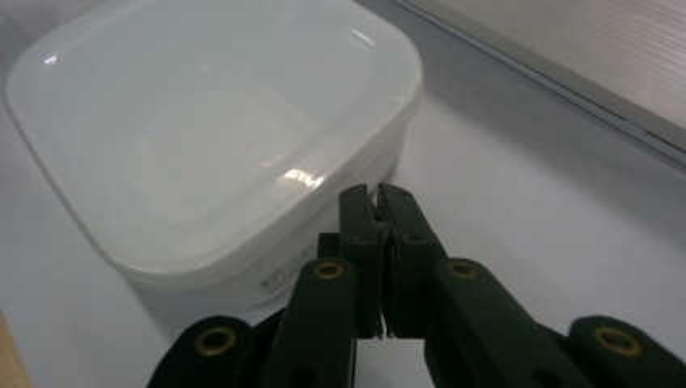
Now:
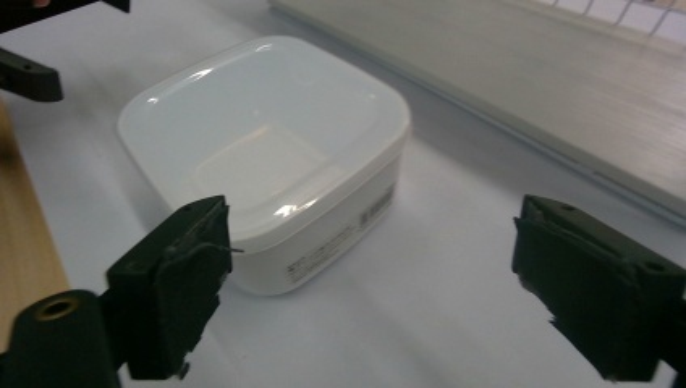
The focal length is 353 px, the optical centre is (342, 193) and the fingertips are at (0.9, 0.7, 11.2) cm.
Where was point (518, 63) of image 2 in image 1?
out of view
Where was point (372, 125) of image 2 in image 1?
[374, 83]
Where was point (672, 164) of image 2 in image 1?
out of view
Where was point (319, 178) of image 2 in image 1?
[309, 155]
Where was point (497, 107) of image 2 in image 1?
[525, 47]
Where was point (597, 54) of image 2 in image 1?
out of view
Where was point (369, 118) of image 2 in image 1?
[369, 73]
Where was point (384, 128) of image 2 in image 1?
[390, 86]
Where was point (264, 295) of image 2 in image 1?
[238, 307]
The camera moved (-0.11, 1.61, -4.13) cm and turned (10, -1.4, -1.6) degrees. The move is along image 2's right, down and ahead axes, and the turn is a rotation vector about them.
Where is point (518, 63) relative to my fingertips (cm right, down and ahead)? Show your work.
In image 1: out of view, so can't triangulate
Depth by eye ≈ 25.9 cm
Right of the camera ≈ 13.1 cm
Down from the camera ≈ -9.6 cm
From the fingertips = (right, down, depth) - fingertips = (13.1, -9.6, 25.9) - (0.9, 0.7, 11.2) = (12.2, -10.3, 14.7) cm
Between the fingers? no
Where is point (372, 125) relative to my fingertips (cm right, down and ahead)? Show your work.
In image 1: (374, 83)
Lens distortion: small
With the camera's turn undone = (374, 83) rotated by (-10, 1.4, 1.6) degrees = (383, 149)
Shift in y = 149 - 125 = 24 px
Pixels from centre = 149 - 193 = -44 px
Depth = (focal length × move down - pixels from centre × move ahead) / shift = (353 × 1.61 - (-44) × (-4.13)) / 24 = (568.33 - 181.72) / 24 = 386.61 / 24 = 16.1 cm
Right of the camera = (x - centre x) × depth / focal length = (372 - 342) × 16.1 / 353 = 1.4 cm
Down from the camera = (y - centre y) × depth / focal length = (125 - 193) × 16.1 / 353 = -3.1 cm
From the fingertips = (right, down, depth) - fingertips = (1.4, -3.1, 16.1) - (0.9, 0.7, 11.2) = (0.5, -3.8, 4.9) cm
Between the fingers? no
